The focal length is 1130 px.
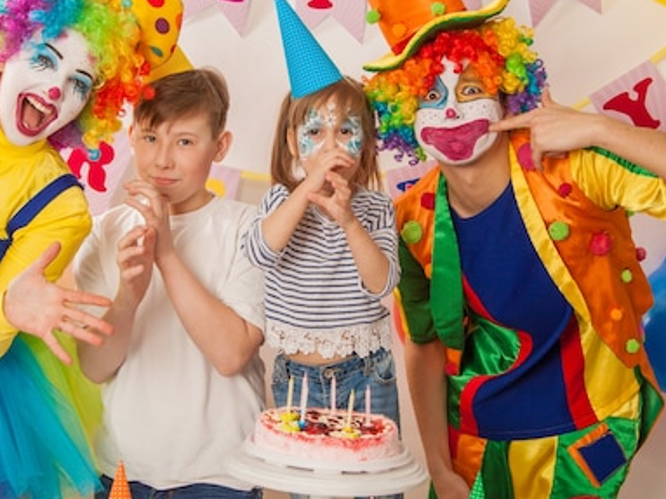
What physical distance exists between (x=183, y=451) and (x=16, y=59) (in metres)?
0.86

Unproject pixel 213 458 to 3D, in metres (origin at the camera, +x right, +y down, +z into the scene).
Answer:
(-0.25, 0.43, 2.34)

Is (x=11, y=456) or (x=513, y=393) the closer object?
(x=11, y=456)

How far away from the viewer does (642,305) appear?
256cm

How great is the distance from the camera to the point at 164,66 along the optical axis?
2449 millimetres

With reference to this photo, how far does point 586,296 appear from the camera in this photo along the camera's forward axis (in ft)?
7.92

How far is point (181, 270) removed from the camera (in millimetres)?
2283

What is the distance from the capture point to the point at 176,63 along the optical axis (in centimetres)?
248

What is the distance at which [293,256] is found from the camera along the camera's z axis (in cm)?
241

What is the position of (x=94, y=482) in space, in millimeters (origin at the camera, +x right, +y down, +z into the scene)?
(-463, 453, 2183)

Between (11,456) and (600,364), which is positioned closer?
(11,456)

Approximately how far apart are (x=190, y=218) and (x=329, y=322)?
1.28 ft

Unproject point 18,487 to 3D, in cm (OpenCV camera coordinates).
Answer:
(-58, 44, 206)

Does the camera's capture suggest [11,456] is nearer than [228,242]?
Yes

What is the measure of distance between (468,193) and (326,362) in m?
0.49

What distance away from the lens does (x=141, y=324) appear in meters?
2.41

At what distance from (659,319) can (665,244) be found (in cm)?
33

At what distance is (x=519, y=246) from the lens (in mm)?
2439

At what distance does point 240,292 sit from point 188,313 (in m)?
0.14

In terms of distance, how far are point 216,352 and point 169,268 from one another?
0.20 m

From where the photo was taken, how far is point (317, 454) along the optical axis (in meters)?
1.84
